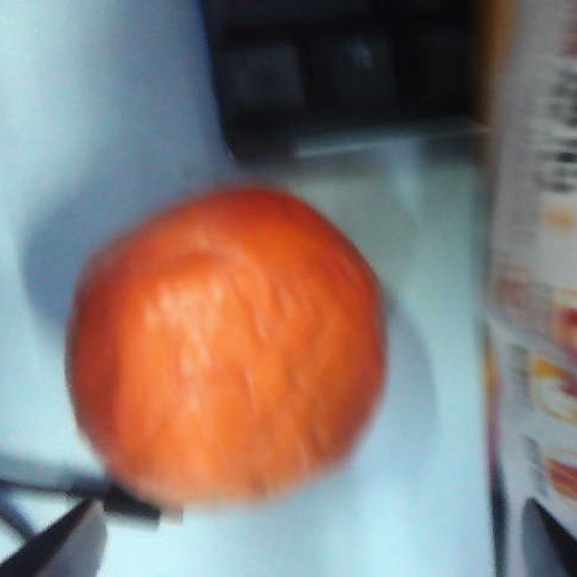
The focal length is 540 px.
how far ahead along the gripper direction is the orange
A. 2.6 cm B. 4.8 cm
A. 2.6 cm
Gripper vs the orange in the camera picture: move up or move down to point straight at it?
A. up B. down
A. up
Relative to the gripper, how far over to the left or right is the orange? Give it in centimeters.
Left by 1.9 cm.
